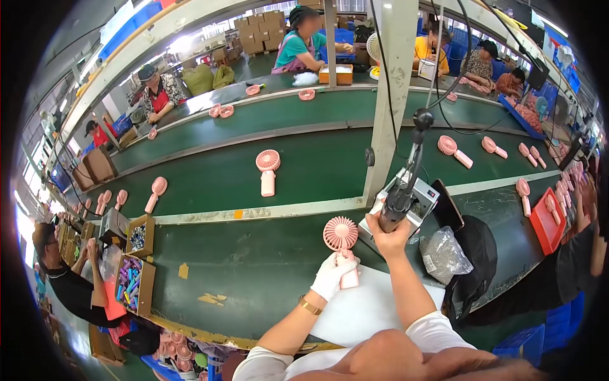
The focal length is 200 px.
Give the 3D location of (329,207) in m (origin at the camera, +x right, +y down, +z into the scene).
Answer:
(0.042, 0.044, 0.578)

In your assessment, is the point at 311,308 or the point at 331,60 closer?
the point at 311,308

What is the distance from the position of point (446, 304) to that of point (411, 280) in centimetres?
20.1

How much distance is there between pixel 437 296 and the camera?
1.270 ft

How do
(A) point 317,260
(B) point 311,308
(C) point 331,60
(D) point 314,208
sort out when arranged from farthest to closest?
1. (C) point 331,60
2. (D) point 314,208
3. (A) point 317,260
4. (B) point 311,308

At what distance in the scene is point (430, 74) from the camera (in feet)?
3.19

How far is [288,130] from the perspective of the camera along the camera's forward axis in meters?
0.80

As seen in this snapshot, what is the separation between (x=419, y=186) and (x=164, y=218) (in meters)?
0.88

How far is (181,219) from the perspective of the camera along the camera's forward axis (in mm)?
593

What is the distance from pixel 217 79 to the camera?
2.61 metres

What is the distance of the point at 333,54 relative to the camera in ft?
2.71

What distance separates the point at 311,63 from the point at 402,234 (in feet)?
4.26

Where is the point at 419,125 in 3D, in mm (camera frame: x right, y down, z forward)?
(100, -64, 160)

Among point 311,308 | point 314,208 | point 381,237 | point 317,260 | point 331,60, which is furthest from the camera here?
point 331,60

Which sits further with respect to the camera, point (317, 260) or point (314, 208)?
point (314, 208)

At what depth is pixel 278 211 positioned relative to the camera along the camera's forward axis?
58.8 centimetres

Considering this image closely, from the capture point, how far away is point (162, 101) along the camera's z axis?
4.115 feet

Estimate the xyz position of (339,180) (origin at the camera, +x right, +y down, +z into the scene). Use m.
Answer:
(0.087, -0.044, 0.696)

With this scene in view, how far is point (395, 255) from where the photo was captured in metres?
0.34

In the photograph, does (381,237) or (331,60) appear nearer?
(381,237)

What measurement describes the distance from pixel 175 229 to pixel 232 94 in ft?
3.20

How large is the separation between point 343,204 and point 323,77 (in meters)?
0.83

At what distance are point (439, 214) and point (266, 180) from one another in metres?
0.58
